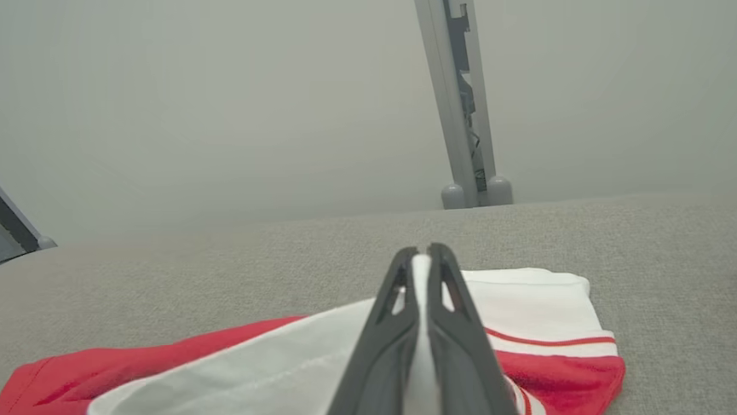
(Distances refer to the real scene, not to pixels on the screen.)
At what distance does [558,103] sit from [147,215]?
810mm

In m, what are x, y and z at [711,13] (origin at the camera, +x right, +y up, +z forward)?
(0.413, 0.234, 0.446)

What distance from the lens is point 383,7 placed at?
0.562 m

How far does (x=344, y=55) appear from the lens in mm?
615

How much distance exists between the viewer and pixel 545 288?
242 mm

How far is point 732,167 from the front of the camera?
0.539 meters

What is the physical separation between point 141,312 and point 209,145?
0.442m

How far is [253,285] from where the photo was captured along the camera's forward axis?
37.3 cm

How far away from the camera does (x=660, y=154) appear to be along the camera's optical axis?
22.19 inches

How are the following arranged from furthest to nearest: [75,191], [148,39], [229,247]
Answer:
[75,191], [148,39], [229,247]

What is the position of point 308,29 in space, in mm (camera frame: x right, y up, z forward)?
(-85, 256, 606)

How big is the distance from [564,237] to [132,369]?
1.005ft

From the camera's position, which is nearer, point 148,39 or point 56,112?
point 148,39

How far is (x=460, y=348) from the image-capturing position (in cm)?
7.1

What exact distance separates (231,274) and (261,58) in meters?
0.384

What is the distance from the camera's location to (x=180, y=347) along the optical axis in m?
0.268

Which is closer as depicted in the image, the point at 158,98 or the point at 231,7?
the point at 231,7

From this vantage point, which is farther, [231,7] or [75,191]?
[75,191]

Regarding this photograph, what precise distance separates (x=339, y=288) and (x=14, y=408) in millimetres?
219

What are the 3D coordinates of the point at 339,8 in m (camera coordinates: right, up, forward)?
(-0.040, 0.276, 0.578)

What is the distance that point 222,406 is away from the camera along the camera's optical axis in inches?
4.51

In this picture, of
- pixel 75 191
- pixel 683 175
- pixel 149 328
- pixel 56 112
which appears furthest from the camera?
pixel 75 191
